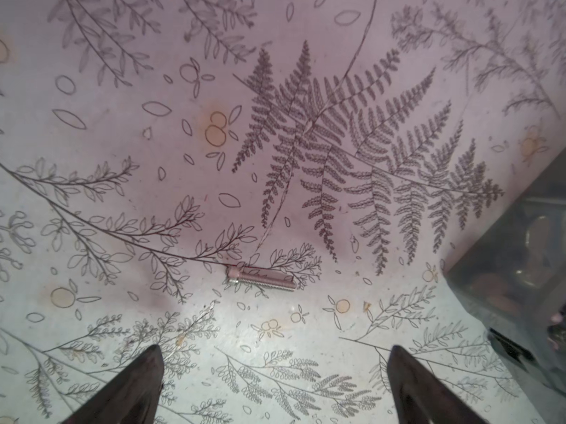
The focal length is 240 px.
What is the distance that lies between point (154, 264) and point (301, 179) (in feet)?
0.256

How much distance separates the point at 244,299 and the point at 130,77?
103mm

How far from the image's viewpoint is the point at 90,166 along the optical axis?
3.76 inches

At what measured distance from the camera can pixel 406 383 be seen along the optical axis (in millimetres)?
79

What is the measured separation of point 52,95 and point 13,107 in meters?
0.014

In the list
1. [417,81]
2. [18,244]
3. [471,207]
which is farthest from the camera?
[471,207]

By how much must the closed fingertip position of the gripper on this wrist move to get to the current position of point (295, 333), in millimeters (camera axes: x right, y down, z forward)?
(9, 9, 36)

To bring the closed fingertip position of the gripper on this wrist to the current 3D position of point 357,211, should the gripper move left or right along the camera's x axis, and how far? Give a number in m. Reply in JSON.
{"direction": "right", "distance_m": 0.040}

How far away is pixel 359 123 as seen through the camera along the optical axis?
4.64 inches

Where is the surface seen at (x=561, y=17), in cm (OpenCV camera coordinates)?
(14.8, -9.7, 13.3)

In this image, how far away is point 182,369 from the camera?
0.389 feet

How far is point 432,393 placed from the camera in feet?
0.223

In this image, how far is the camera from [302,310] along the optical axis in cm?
12.8

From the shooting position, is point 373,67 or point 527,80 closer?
point 373,67

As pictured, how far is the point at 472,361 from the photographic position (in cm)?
16.4

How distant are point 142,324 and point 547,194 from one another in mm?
216

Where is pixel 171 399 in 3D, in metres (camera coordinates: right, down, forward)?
(-0.058, 0.092, 0.120)

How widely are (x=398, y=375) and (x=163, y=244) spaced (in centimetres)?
10.6

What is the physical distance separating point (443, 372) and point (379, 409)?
50mm

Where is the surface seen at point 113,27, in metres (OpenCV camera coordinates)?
(-0.064, -0.065, 0.090)

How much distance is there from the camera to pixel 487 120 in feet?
0.439

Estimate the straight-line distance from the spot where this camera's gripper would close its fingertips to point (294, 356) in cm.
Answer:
4.6

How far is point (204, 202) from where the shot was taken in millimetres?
107

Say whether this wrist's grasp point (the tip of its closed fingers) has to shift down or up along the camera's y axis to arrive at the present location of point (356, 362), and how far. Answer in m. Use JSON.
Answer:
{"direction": "down", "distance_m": 0.032}

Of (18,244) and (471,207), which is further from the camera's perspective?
(471,207)

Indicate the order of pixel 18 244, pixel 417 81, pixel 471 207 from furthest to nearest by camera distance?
pixel 471 207 > pixel 417 81 > pixel 18 244
